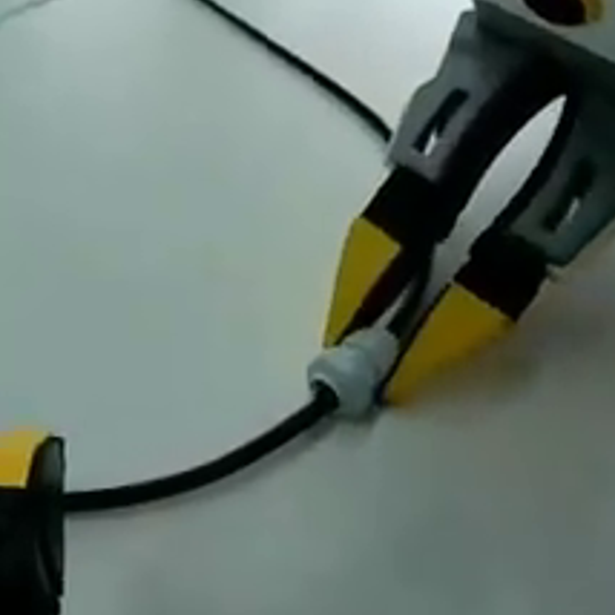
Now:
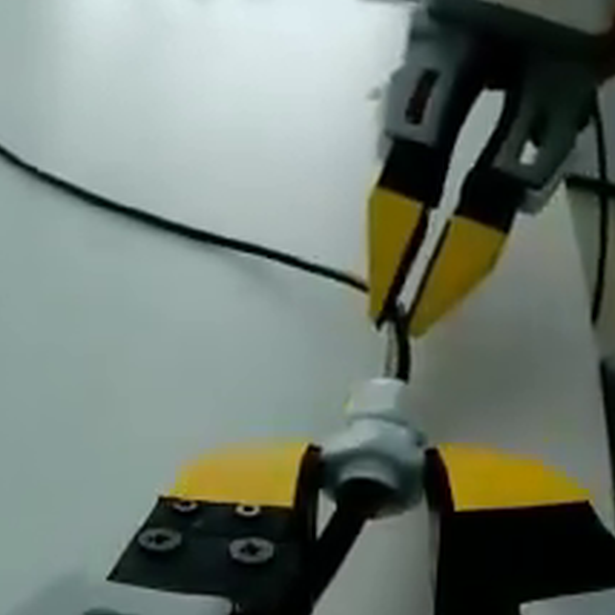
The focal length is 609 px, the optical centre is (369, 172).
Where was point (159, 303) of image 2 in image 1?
hidden
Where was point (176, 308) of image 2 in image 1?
hidden
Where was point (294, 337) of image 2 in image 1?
hidden
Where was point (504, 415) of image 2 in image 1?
out of view
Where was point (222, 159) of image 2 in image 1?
hidden
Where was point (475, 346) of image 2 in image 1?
out of view
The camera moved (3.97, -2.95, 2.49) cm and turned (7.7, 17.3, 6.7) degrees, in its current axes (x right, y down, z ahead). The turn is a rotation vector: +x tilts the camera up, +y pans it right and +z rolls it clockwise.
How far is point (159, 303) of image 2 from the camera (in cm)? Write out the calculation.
In image 1: hidden, so can't triangulate
Depth ≈ 29.0 cm
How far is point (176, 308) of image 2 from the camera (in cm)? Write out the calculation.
In image 1: hidden, so can't triangulate
Depth ≈ 28.9 cm
